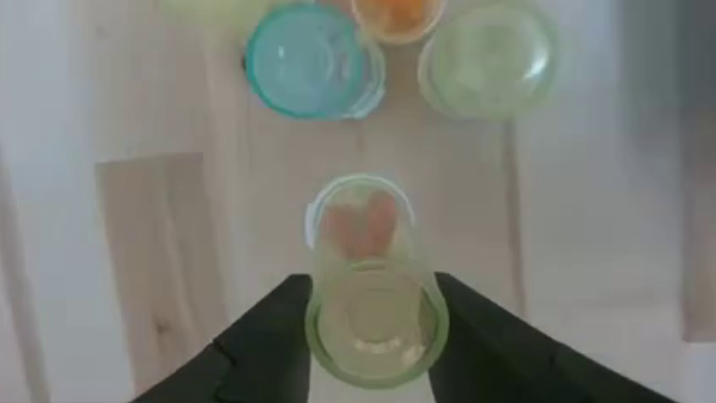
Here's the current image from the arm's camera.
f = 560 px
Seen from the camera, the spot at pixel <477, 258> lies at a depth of 0.17 m.
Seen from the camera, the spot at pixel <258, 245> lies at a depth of 0.18 m.
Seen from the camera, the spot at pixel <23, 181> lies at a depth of 0.18 m.
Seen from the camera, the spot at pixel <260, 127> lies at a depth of 0.17 m.
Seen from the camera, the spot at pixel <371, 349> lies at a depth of 0.09 m.
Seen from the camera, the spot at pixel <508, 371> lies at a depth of 0.07 m.
